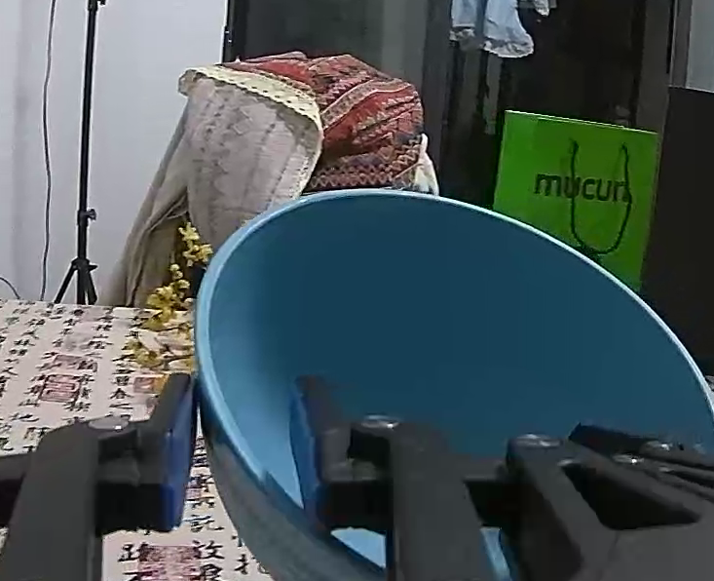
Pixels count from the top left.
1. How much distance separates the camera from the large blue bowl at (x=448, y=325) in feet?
~0.8 ft.
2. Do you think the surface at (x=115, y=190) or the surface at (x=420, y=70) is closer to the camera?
The surface at (x=115, y=190).
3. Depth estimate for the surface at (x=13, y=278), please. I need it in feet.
~6.3 ft.
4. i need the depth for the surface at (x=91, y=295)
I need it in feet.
~6.3 ft.
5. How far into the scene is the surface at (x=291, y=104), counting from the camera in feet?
~4.0 ft.
